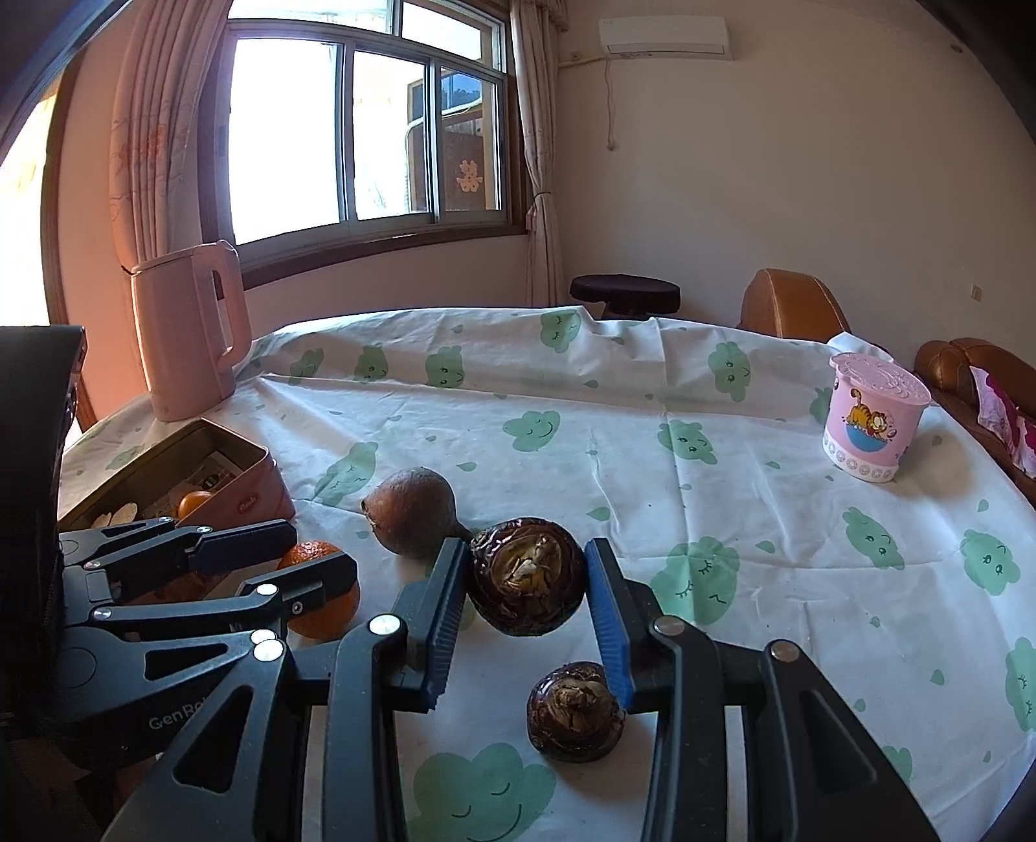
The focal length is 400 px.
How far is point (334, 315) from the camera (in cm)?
128.5
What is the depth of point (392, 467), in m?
0.27
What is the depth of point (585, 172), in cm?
203.6
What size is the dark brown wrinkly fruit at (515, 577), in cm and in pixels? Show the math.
Physical size ~ 3.3 cm
Endpoints: (471, 577), (585, 577)
Apparent size = 585 - 471 = 114 px
